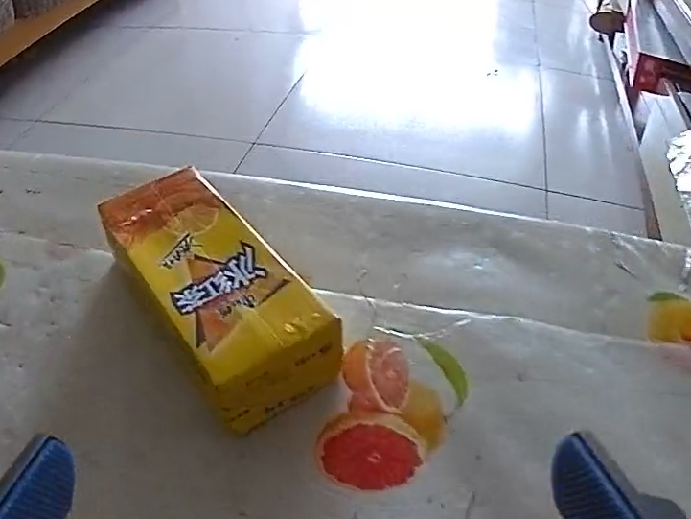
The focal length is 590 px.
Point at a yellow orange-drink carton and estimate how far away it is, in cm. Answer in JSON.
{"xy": [262, 342], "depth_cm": 21.2}
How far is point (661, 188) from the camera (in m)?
0.83
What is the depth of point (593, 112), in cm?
127.5
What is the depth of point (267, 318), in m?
0.22
